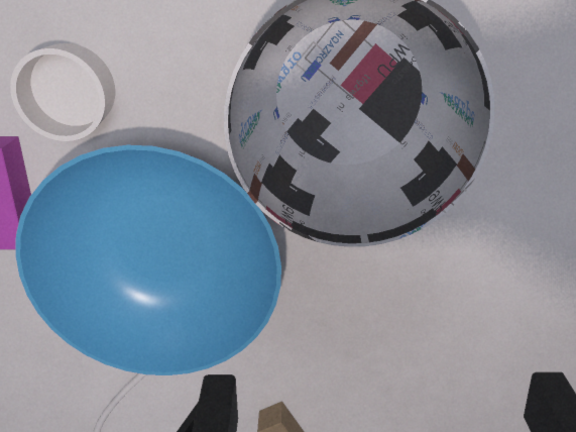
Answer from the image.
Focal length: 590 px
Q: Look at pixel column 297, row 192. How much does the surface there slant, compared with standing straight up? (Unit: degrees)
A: 20
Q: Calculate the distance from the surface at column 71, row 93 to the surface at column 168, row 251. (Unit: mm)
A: 127
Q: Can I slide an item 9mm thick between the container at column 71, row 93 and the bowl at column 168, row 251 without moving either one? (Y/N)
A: Y
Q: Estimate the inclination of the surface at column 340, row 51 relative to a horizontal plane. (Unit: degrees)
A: 0
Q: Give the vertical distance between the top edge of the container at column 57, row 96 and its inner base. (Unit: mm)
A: 20
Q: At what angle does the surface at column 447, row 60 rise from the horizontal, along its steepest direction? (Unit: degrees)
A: 66
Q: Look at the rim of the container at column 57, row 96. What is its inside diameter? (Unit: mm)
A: 50
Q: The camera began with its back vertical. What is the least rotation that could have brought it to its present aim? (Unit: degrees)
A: 65
